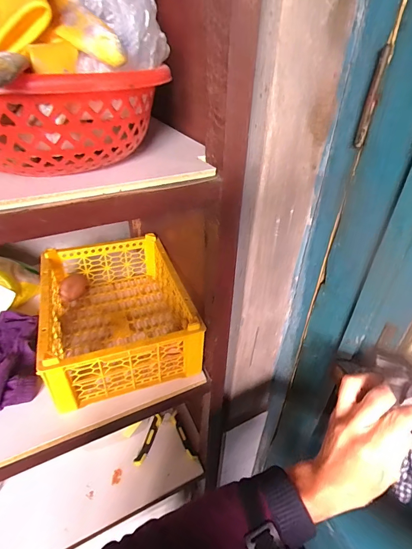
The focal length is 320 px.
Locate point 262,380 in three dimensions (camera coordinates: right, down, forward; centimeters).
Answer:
(11.3, 21.3, 64.9)

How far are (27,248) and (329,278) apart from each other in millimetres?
665

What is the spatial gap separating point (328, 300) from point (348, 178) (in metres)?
0.17

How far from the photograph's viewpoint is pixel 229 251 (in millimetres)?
396

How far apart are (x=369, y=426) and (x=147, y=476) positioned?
1.817 feet

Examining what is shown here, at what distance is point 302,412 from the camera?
59.7 centimetres

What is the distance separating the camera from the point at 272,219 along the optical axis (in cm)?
42.3

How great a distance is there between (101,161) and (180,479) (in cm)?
70.4

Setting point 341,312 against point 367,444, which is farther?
point 341,312

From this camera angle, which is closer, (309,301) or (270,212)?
(270,212)

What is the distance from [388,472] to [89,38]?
47.1cm

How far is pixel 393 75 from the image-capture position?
309 mm

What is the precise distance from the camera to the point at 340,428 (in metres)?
0.35

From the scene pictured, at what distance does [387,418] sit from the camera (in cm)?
33.1

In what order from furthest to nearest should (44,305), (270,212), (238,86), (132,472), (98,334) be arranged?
(132,472)
(98,334)
(44,305)
(270,212)
(238,86)

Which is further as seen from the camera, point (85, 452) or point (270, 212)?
point (85, 452)

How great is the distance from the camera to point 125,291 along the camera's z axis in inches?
27.48

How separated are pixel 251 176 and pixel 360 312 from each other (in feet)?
0.71

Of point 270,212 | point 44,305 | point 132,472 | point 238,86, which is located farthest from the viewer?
point 132,472

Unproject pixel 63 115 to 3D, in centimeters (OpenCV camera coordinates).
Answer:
(-10.5, -11.7, 24.0)

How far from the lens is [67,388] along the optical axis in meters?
0.45

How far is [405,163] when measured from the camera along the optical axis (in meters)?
0.32

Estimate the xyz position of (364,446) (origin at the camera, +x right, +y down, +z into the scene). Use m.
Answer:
(0.161, 0.175, 0.327)
